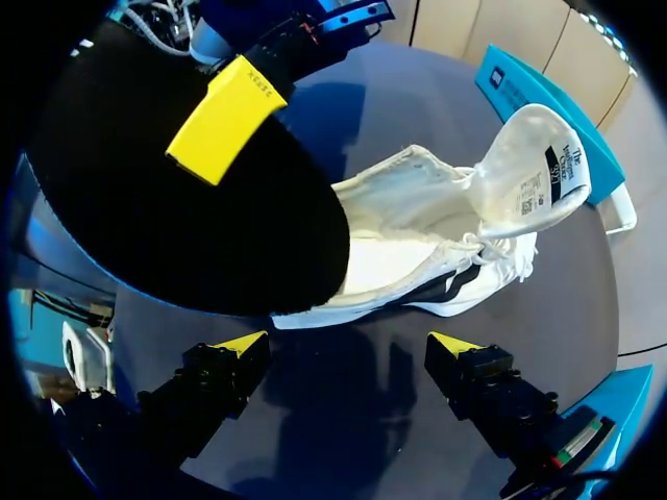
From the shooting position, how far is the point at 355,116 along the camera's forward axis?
0.930 feet

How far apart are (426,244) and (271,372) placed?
6.97 inches

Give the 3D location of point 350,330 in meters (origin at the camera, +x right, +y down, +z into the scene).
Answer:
(0.002, 0.066, 0.187)

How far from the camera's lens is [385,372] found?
0.571 feet

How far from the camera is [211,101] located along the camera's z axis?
4.2 centimetres

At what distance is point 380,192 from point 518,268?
12.8cm

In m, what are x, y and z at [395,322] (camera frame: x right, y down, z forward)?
(0.043, 0.060, 0.189)

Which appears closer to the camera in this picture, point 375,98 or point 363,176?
point 363,176

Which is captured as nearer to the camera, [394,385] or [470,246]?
[470,246]

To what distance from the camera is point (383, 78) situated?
33.9 centimetres

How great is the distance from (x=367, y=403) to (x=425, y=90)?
1.699 feet

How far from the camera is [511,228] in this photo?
8.9 cm

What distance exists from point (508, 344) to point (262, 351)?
0.239m

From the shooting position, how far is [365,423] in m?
0.157

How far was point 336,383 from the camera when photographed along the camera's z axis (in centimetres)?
17.0

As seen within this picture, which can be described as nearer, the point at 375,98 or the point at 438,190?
the point at 438,190

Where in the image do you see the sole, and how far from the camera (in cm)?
(235, 234), 5.9 cm

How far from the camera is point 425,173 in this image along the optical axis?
117 millimetres
